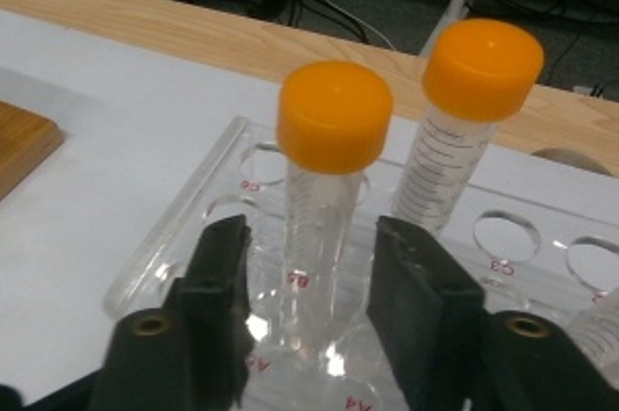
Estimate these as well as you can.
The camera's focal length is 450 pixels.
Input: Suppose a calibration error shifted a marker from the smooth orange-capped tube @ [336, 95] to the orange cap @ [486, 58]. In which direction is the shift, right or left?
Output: right
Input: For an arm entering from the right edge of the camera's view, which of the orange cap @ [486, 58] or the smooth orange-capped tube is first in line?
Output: the orange cap
